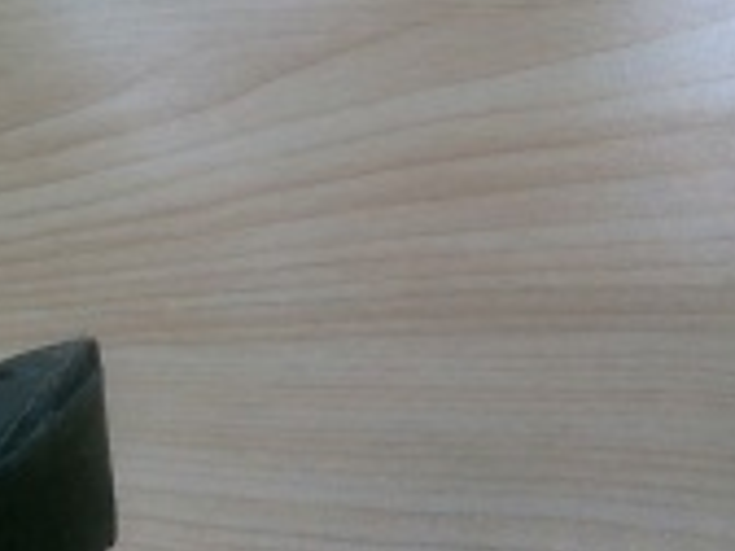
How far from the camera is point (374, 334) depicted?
0.499ft

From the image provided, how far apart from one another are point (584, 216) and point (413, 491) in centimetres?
5.6

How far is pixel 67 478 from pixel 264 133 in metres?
0.119

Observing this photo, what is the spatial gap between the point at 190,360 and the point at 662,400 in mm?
76

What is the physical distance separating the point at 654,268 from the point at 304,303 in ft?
0.187

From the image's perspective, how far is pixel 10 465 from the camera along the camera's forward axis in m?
0.076

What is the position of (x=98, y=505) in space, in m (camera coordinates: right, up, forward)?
(-0.027, -0.023, 0.094)

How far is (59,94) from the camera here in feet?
0.747

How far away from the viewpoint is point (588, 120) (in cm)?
17.2

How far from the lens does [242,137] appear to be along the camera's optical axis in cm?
19.6

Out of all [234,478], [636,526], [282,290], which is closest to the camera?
[636,526]

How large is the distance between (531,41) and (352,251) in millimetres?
60

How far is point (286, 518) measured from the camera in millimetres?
134

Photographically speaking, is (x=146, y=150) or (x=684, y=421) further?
(x=146, y=150)

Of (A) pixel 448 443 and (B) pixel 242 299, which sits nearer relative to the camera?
(A) pixel 448 443

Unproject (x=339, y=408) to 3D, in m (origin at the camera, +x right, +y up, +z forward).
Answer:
(-0.004, -0.020, 0.144)

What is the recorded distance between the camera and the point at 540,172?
0.545 feet

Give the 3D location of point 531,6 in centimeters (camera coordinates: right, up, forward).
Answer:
(3.4, 5.5, 19.9)

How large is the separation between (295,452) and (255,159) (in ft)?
0.231

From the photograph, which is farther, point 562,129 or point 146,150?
point 146,150

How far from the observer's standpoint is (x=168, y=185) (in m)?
0.192

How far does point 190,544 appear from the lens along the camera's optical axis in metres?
0.136

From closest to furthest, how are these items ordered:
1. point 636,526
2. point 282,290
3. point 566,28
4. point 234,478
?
point 636,526 → point 234,478 → point 282,290 → point 566,28
